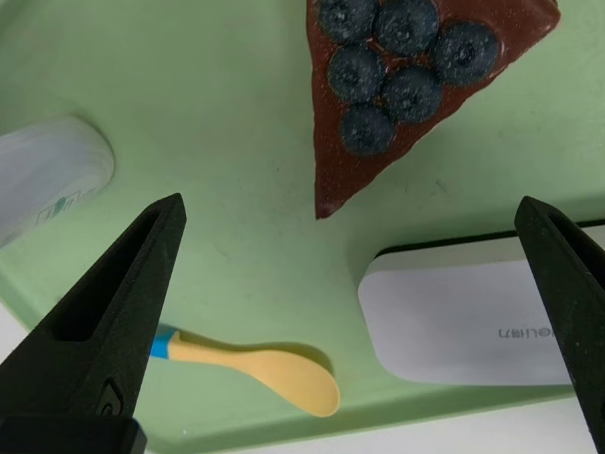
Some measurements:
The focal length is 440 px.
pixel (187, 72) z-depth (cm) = 18.8
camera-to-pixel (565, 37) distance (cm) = 14.3
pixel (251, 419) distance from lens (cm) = 28.5
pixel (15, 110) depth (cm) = 22.3
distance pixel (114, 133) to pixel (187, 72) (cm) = 5.3
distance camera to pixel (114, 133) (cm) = 21.3
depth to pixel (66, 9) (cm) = 19.0
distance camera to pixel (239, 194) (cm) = 20.8
